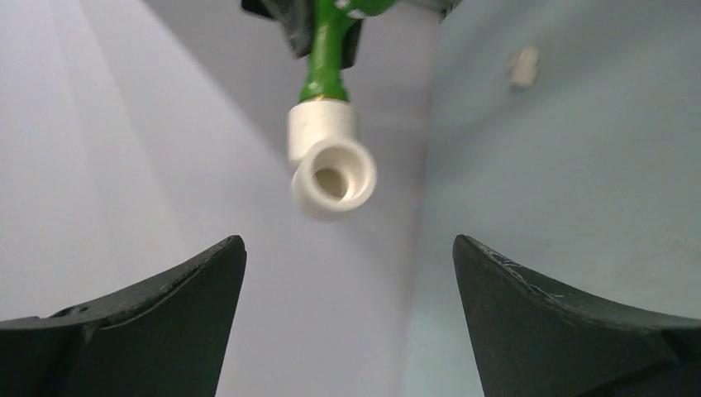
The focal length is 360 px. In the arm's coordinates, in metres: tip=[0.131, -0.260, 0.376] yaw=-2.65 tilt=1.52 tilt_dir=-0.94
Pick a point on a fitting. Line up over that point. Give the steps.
Fitting: pixel (331, 161)
Spot straight below the gripper: right of the picture
Error right in the picture ≈ 0.002 m
Error up in the picture ≈ 0.038 m
Picture right, in the arm's axes = (cos(yaw), sin(yaw)) = (cos(-2.65), sin(-2.65)) = (-0.882, -0.472)
Picture up, in the arm's axes = (-sin(yaw), cos(yaw)) = (0.472, -0.882)
Move = error right × picture right + error up × picture up = 0.002 × (-0.882, -0.472) + 0.038 × (0.472, -0.882) = (0.016, -0.034) m
Goal = tip + move = (0.131, -0.260) + (0.016, -0.034) = (0.147, -0.294) m
Length of the move = √(0.016² + (-0.034)²) = 0.038 m
Already lined up (within 0.02 m)? 0.038 ≥ 0.02, so no
